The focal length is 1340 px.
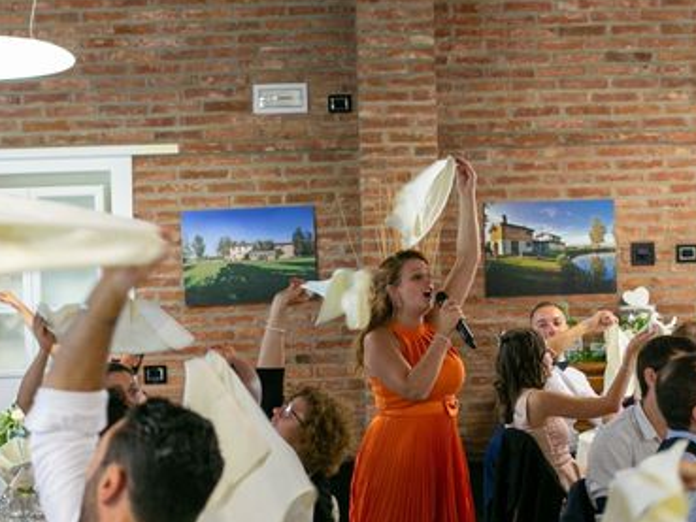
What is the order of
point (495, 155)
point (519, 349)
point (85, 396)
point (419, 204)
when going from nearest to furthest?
point (85, 396)
point (419, 204)
point (519, 349)
point (495, 155)

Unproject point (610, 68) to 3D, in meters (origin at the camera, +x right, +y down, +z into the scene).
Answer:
(1.63, -1.20, 8.30)

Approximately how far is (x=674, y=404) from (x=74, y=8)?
601 cm

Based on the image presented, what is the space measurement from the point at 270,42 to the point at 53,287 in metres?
2.01

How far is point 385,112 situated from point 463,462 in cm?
341

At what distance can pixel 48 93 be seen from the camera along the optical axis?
329 inches

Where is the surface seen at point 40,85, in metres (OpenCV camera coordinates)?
(-1.86, -1.06, 8.36)

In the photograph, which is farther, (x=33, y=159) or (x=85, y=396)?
(x=33, y=159)

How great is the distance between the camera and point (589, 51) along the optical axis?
27.2ft

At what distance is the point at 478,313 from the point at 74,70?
2.86 meters

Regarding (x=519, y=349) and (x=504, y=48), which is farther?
(x=504, y=48)

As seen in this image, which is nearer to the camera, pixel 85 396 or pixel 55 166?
pixel 85 396

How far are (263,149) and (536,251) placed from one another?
1792mm

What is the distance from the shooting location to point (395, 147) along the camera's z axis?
787cm

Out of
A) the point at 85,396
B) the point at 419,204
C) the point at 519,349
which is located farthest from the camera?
the point at 519,349

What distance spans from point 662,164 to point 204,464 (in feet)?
22.0

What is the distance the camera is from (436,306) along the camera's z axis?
16.1 feet

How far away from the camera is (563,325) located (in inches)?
290

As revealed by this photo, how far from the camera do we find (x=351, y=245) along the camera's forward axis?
830cm

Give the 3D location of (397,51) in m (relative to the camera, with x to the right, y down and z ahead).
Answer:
(0.29, -1.21, 7.86)

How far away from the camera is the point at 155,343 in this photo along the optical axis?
8.97 feet

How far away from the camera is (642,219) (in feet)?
27.1

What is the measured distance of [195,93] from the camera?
8.34 meters
